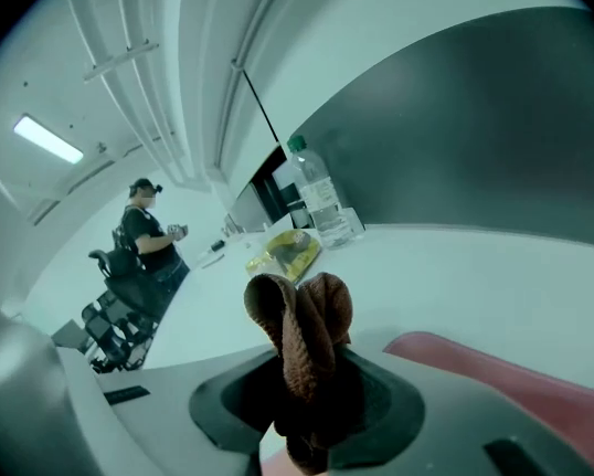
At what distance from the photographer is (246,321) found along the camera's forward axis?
0.243m

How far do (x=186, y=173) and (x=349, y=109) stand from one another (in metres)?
3.120

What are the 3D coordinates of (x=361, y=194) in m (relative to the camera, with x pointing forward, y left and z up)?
(0.299, -0.120, 0.083)

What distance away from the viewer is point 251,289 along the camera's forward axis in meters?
0.099

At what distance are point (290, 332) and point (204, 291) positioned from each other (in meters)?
0.553

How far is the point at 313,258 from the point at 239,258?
43.1cm

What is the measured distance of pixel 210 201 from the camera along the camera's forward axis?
2686 millimetres

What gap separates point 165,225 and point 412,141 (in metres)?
3.215

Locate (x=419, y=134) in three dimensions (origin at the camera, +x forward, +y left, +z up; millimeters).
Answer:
(166, -149, 137)

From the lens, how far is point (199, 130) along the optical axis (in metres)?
1.451

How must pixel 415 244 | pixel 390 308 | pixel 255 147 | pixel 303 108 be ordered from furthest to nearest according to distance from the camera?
pixel 255 147, pixel 303 108, pixel 415 244, pixel 390 308

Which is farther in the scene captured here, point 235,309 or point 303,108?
point 303,108

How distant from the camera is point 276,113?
781mm

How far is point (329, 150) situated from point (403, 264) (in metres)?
0.241

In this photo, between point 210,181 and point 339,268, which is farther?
point 210,181

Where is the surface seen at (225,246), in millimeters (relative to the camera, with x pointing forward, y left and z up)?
(1263, 556, -61)

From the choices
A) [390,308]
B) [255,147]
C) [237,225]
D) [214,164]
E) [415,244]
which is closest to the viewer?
[390,308]

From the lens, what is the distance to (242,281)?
16.52 inches

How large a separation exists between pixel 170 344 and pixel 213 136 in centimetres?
193.1

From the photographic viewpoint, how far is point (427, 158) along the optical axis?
0.173 m

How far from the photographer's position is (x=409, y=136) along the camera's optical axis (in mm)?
178

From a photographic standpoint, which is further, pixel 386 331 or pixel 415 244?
pixel 415 244

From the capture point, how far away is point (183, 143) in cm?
178.1
